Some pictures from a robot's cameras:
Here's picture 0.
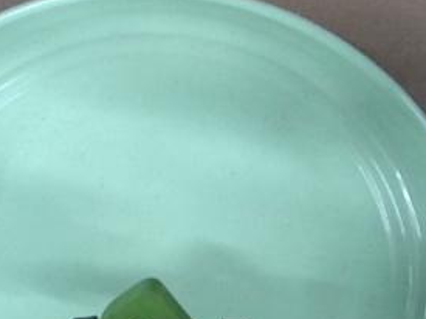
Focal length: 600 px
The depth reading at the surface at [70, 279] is 20 cm.
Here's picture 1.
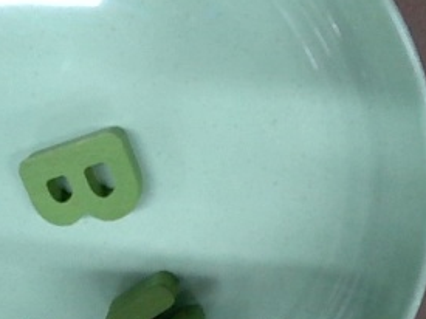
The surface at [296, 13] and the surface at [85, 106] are 6 cm apart.
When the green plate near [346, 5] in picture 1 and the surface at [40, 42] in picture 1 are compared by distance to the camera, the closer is the green plate near [346, 5] in picture 1.
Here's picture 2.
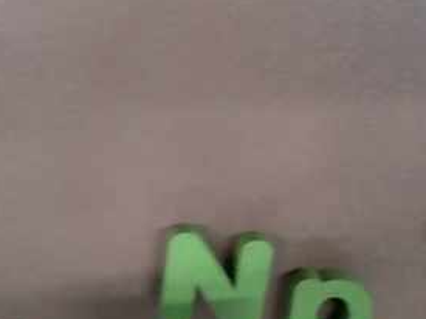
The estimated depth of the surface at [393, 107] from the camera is 17 cm.
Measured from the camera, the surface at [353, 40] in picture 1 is 15 cm away.
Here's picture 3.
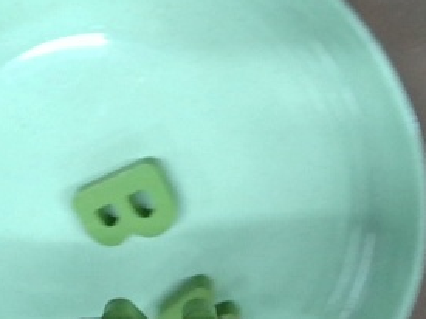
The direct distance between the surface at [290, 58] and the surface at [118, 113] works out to 6 cm.
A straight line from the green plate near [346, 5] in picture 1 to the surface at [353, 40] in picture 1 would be 1 cm long.
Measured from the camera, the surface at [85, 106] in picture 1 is 17 cm away.
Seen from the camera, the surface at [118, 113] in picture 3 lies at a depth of 20 cm.
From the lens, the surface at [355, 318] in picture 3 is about 20 cm away.
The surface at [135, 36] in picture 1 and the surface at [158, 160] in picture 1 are 4 cm apart.
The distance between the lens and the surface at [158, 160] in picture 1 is 17 cm.
